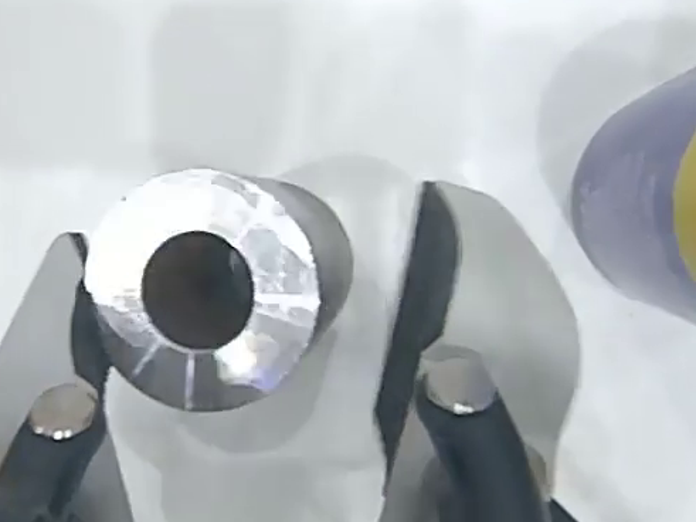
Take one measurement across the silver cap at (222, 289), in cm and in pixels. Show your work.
Actual size ≈ 3.4 cm
Endpoints: (117, 205), (303, 353)
Apparent size = √((303 - 117)² + (353 - 205)²) = 238 px
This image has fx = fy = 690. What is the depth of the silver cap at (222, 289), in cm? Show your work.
Depth = focal length × actual size / apparent size = 690 × 3.4 / 238 = 9.9 cm
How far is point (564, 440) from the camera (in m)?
0.143
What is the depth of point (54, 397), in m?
0.086
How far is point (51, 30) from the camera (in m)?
0.164
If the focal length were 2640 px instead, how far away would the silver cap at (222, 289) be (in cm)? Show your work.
Depth = focal length × actual size / apparent size = 2640 × 3.4 / 238 = 37.7 cm
